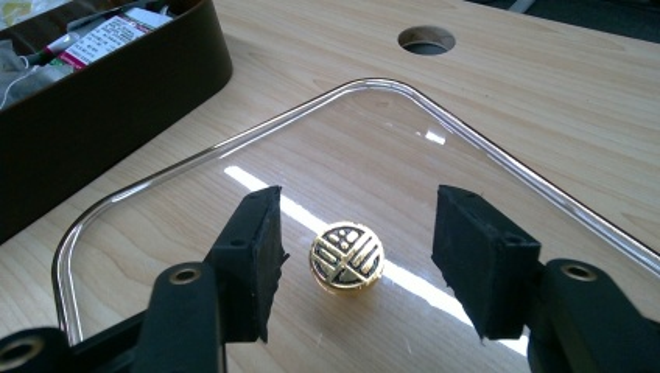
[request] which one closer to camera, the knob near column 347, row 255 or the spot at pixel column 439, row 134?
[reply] Of the spot at pixel column 439, row 134 and the knob near column 347, row 255, the one nearer the lens is the knob near column 347, row 255.
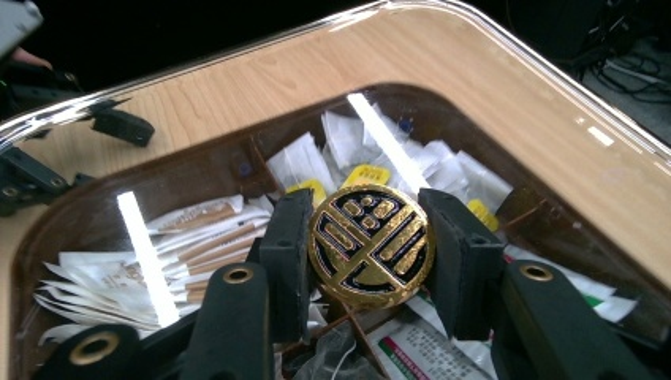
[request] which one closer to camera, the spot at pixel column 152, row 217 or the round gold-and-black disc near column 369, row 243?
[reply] Of the round gold-and-black disc near column 369, row 243 and the spot at pixel column 152, row 217, the one nearer the lens is the round gold-and-black disc near column 369, row 243.
